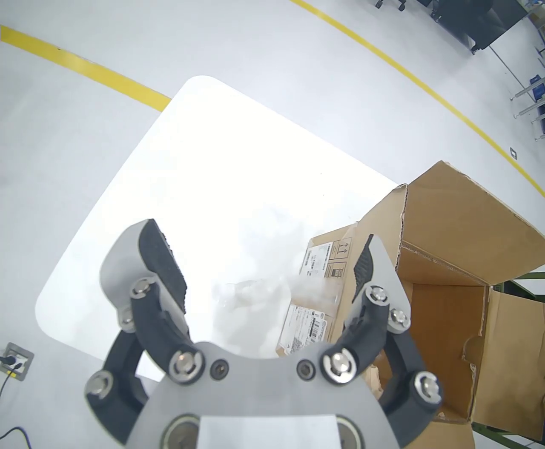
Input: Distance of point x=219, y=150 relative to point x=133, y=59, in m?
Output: 1.16 meters
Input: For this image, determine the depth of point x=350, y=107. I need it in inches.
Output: 56 inches
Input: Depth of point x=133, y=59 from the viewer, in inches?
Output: 41 inches
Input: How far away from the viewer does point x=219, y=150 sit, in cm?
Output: 43 centimeters
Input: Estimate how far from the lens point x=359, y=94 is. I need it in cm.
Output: 147 centimeters
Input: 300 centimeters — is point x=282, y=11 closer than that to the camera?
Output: yes
